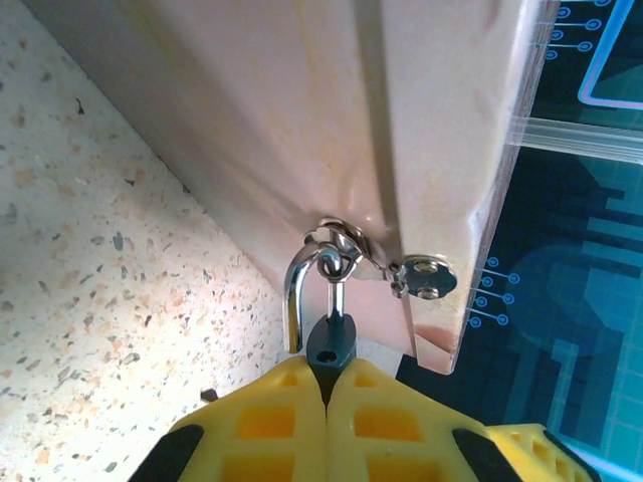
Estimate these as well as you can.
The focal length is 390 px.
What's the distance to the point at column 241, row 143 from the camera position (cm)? 7.6 cm
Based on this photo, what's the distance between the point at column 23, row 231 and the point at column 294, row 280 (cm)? 5.9 cm
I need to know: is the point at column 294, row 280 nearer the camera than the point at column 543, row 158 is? yes
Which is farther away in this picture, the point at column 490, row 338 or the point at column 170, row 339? the point at column 490, row 338
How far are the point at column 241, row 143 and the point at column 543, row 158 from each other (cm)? 77.5 cm
